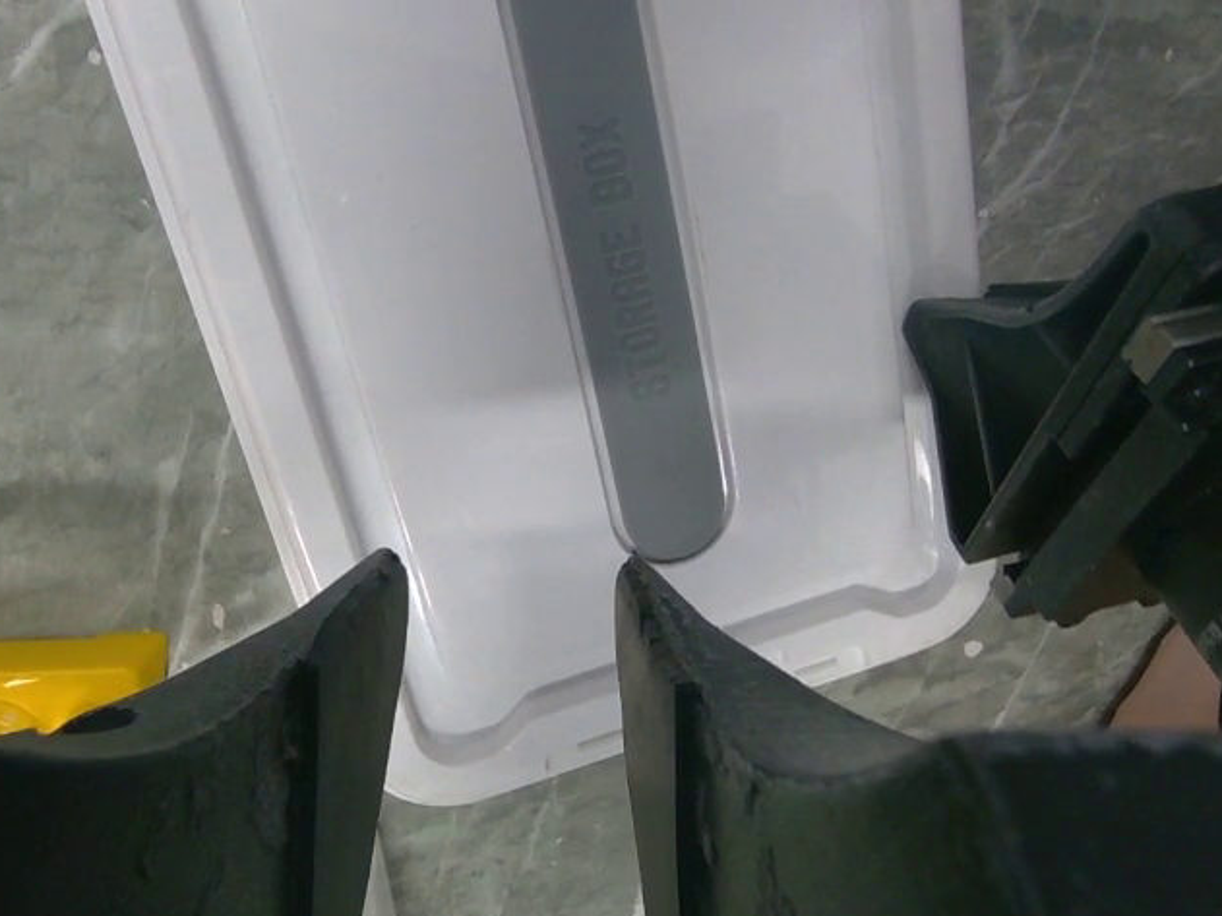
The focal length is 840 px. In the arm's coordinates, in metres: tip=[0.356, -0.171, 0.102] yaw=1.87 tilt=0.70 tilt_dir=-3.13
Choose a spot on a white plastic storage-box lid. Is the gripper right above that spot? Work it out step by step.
White plastic storage-box lid: pixel (566, 227)
Where the gripper would land: (447, 460)
Error right in the image ≈ 0.033 m
Error up in the image ≈ 0.064 m
Image right, in the arm's axes = (cos(yaw), sin(yaw)) = (cos(1.87), sin(1.87)) = (-0.295, 0.956)
Image up, in the arm's axes = (-sin(yaw), cos(yaw)) = (-0.956, -0.295)
Move = error right × image right + error up × image up = 0.033 × (-0.295, 0.956) + 0.064 × (-0.956, -0.295) = (-0.071, 0.013) m
Target = tip + move = (0.356, -0.171) + (-0.071, 0.013) = (0.285, -0.158) m
Length of the move = √((-0.071)² + 0.013²) = 0.072 m
Lined up (within 0.02 m)? 0.072 ≥ 0.02, so no
